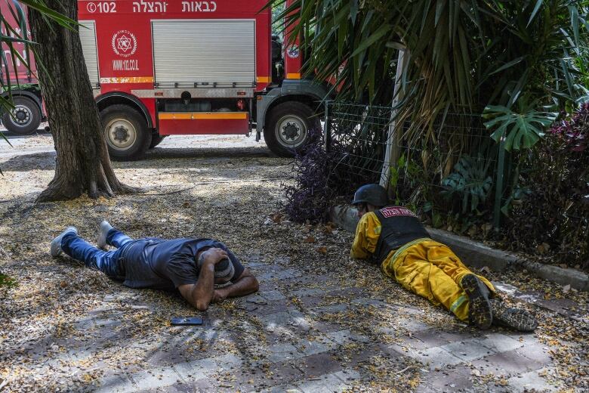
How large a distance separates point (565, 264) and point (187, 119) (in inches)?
325

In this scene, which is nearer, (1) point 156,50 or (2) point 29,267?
(2) point 29,267

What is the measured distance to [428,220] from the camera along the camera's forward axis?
17.9 ft

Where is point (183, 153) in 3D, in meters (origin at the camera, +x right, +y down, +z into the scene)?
(-2.34, -0.90, 12.41)

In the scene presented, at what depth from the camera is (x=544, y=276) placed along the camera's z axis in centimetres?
437

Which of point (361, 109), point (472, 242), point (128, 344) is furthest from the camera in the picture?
point (361, 109)

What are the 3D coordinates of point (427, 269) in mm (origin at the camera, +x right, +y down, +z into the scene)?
(942, 515, 4168)

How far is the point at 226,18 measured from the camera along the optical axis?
11062 mm

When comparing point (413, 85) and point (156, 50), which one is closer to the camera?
point (413, 85)

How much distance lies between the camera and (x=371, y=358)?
3.22 metres

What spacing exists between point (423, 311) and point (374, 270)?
0.91m

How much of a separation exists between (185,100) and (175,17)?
1.55 metres

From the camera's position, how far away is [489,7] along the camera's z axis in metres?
4.98

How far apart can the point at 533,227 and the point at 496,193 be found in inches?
18.1

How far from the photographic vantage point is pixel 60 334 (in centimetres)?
343

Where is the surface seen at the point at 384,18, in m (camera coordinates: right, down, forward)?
(0.79, -1.56, 5.18)

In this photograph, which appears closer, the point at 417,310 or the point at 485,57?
the point at 417,310

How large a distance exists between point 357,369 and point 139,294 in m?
1.77

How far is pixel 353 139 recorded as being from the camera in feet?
21.3

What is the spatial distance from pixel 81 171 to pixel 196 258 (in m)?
3.96

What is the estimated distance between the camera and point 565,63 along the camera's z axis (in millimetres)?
4766

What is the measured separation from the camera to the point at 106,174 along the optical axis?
763cm

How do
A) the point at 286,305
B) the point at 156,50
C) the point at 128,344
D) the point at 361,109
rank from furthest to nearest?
the point at 156,50, the point at 361,109, the point at 286,305, the point at 128,344
